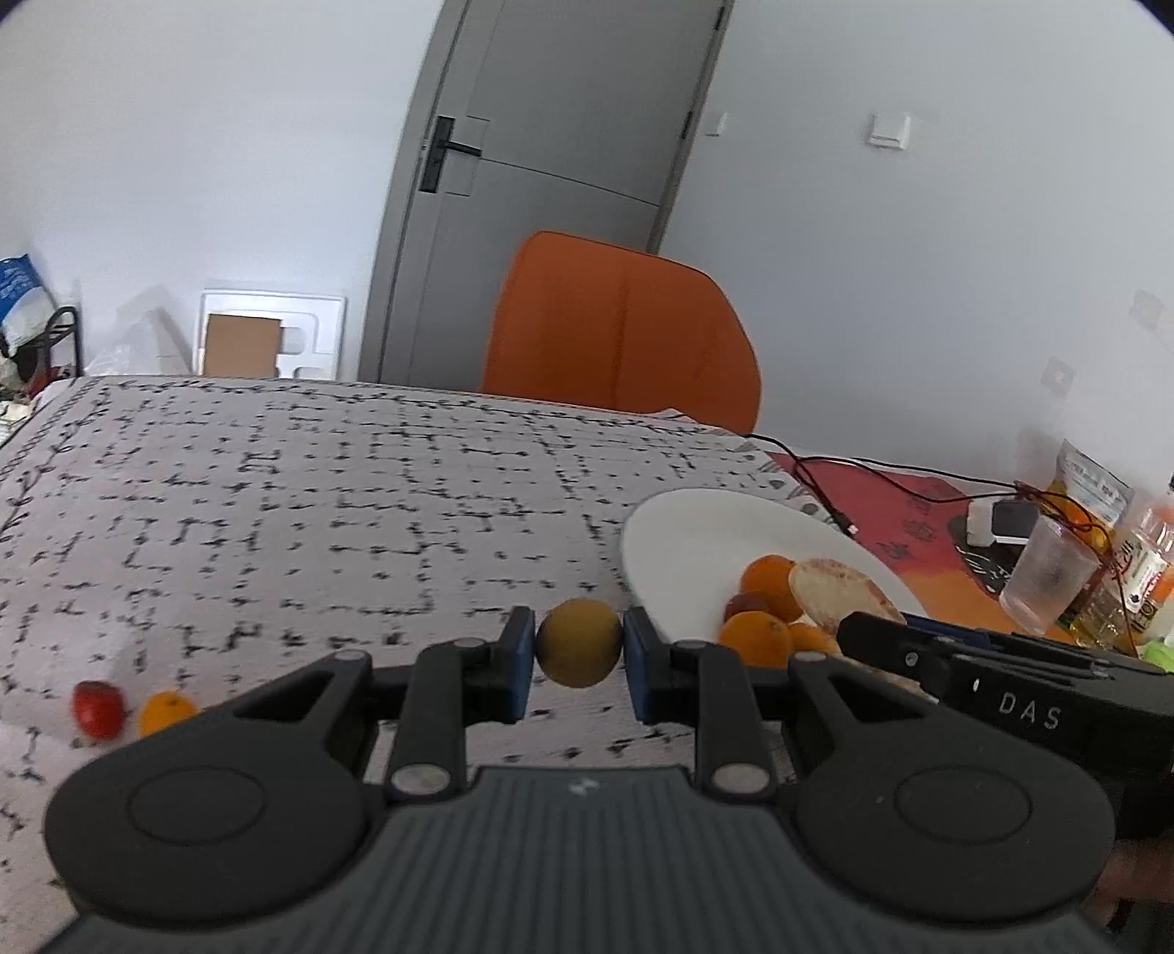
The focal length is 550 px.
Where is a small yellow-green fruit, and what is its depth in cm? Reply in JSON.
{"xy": [577, 647], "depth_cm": 13.1}
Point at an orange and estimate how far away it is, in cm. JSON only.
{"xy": [768, 574], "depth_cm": 29.0}
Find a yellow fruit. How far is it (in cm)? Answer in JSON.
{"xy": [169, 707], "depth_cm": 13.6}
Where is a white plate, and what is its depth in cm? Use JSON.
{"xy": [687, 544], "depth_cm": 32.3}
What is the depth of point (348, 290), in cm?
144.4
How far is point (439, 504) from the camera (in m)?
0.320
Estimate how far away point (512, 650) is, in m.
0.107
